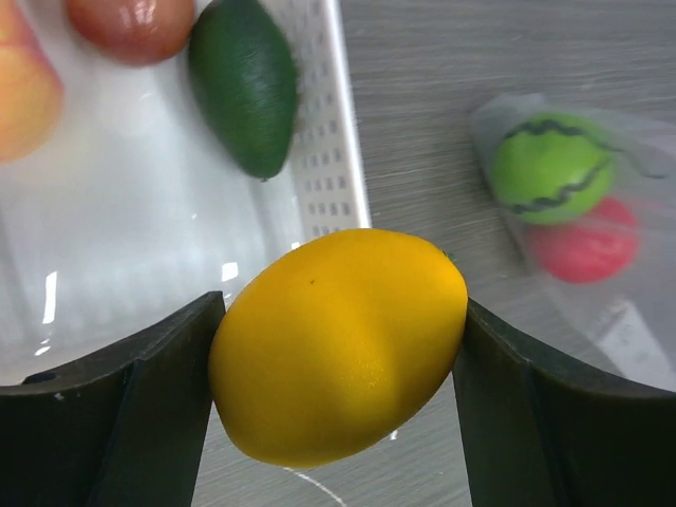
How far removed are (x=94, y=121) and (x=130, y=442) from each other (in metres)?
0.213

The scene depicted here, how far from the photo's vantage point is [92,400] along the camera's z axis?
0.069 m

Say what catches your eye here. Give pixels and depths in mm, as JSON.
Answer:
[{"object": "dark green fruit", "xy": [245, 86], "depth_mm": 213}, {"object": "white basket", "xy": [318, 117], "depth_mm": 232}, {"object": "yellow toy fruit", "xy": [338, 342], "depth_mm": 103}]

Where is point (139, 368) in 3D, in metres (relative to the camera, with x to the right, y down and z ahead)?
(-0.041, 0.023, 0.085)

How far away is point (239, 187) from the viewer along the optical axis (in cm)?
27.2

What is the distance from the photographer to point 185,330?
110 millimetres

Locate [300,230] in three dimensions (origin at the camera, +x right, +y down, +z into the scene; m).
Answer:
(-0.027, -0.017, 0.293)

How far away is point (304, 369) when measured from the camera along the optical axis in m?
0.102

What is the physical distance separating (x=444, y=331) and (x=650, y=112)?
1.609ft

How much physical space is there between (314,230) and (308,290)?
0.169m

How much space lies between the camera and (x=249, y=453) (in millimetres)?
111

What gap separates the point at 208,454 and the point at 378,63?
0.306 metres

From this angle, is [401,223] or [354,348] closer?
[354,348]

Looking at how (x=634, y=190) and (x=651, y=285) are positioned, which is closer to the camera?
(x=634, y=190)

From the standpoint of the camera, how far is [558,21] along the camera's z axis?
37.6cm

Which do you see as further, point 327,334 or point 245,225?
point 245,225

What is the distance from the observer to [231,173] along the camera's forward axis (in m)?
0.269

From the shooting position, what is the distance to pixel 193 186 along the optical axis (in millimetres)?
260
